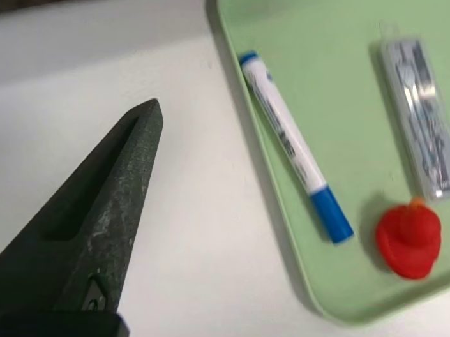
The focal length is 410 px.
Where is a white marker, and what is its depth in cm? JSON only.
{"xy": [258, 76], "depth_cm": 28.8}
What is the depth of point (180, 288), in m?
0.263
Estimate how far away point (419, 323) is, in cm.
28.8
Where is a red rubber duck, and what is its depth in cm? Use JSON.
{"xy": [408, 231], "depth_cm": 26.2}
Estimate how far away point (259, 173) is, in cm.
29.0
